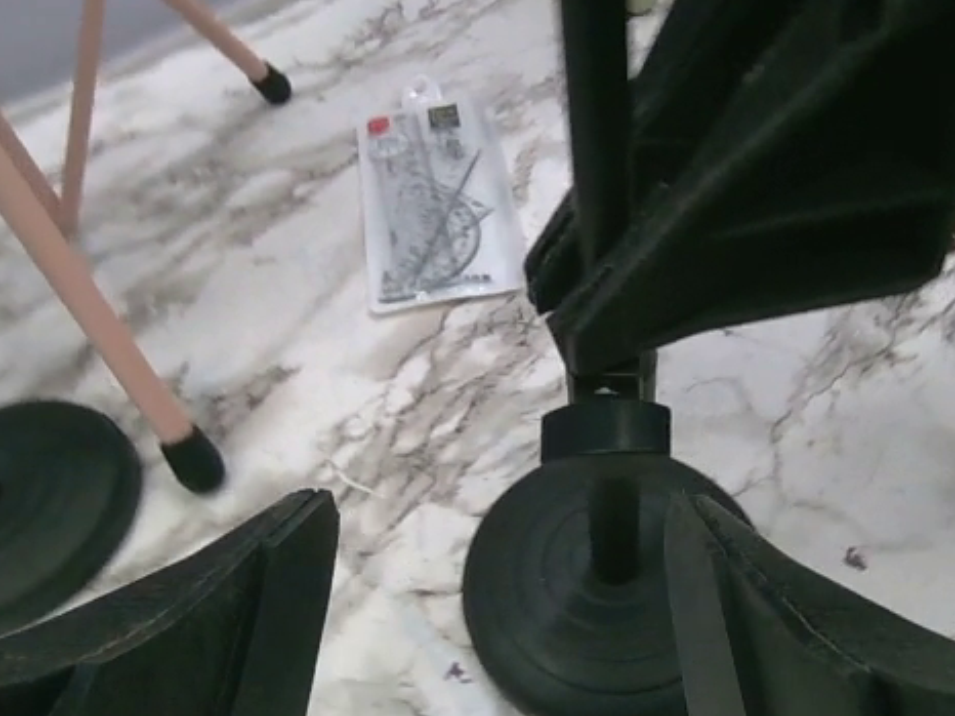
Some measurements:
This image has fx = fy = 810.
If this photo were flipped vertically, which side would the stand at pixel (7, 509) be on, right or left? left
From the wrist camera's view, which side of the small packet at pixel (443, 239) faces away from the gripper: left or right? left
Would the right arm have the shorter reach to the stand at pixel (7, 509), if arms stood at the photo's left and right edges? no
